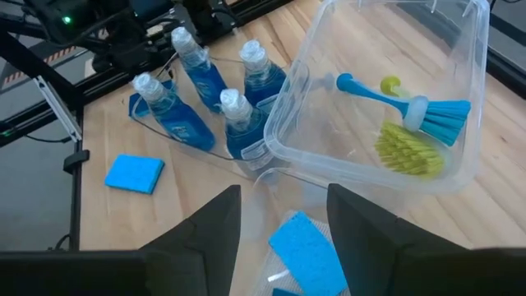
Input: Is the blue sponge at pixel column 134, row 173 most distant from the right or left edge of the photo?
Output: right
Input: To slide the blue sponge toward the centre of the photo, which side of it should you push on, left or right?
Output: left
